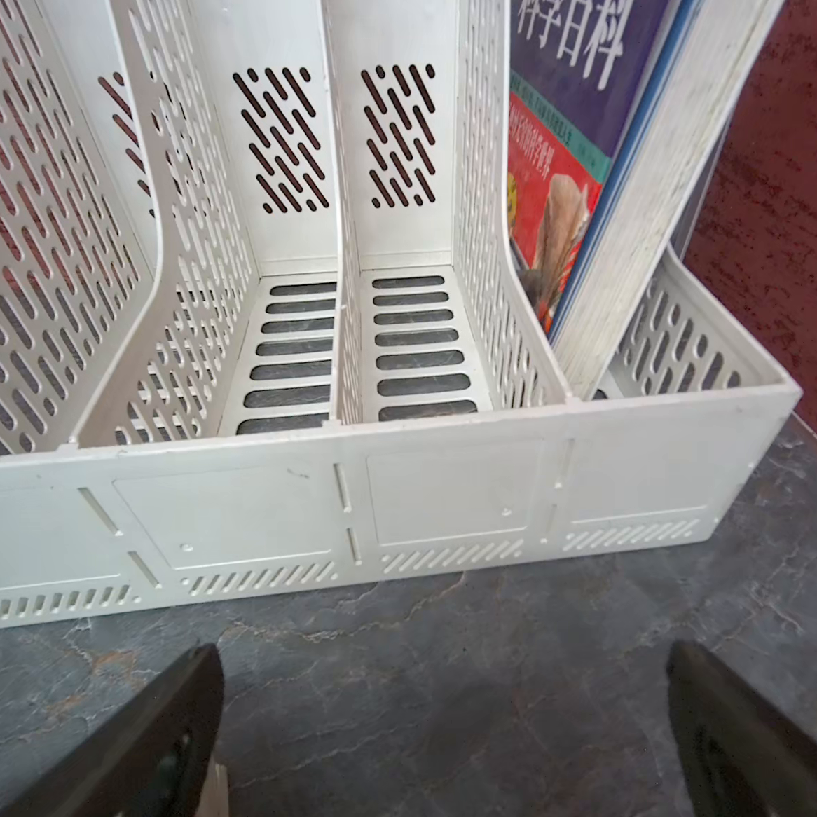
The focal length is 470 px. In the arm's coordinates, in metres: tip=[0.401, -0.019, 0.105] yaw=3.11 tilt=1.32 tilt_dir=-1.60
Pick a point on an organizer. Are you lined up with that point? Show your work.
Organizer: at (232, 388)
Going straight down, the gripper lands at: (445, 798)
Offset right in the picture ~ -0.129 m
Offset up in the picture ~ 0.186 m
Picture right, in the arm's axes = (cos(yaw), sin(yaw)) = (cos(3.11), sin(3.11)) = (-1.000, 0.032)
Picture up, in the arm's axes = (-sin(yaw), cos(yaw)) = (-0.032, -1.000)
Move = offset right * picture right + offset up * picture up = -0.129 * (-1.000, 0.032) + 0.186 * (-0.032, -1.000) = (0.123, -0.190) m
Goal = tip + move = (0.401, -0.019) + (0.123, -0.190) = (0.524, -0.209) m
Length of the move = sqrt(0.123**2 + (-0.190)**2) = 0.226 m
Lined up (within 0.02 m)? 0.226 >= 0.02, so no
